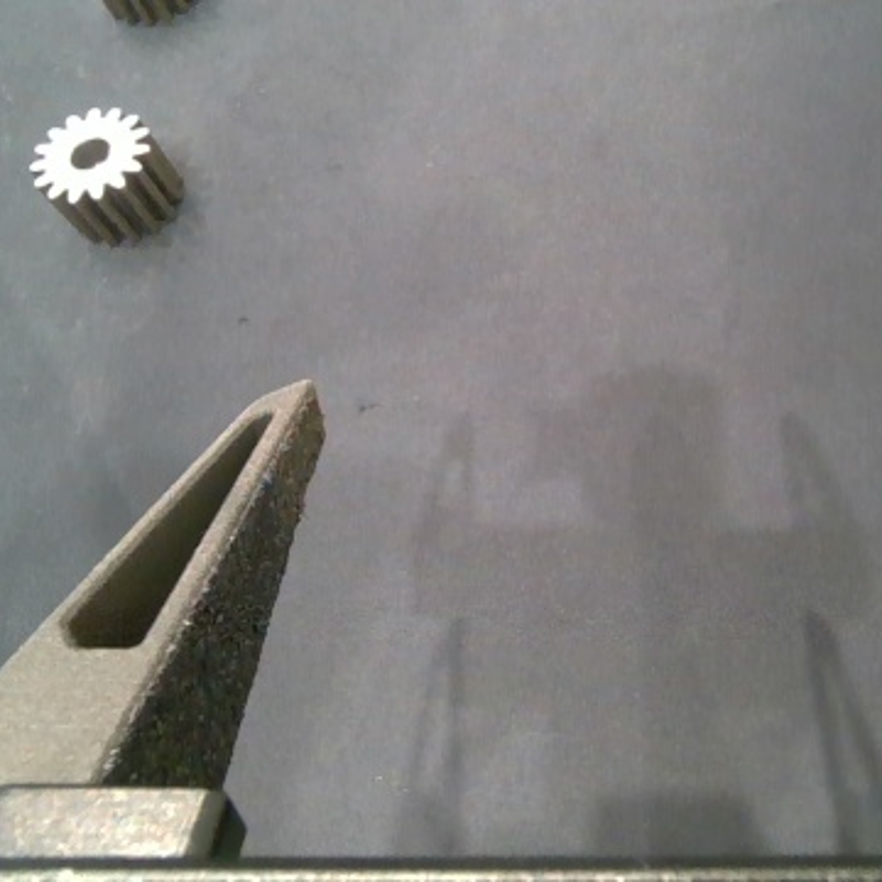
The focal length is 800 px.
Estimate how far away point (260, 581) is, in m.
0.099
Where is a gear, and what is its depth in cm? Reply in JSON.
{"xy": [111, 182], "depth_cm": 26.9}
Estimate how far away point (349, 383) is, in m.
0.262
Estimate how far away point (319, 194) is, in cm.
29.3
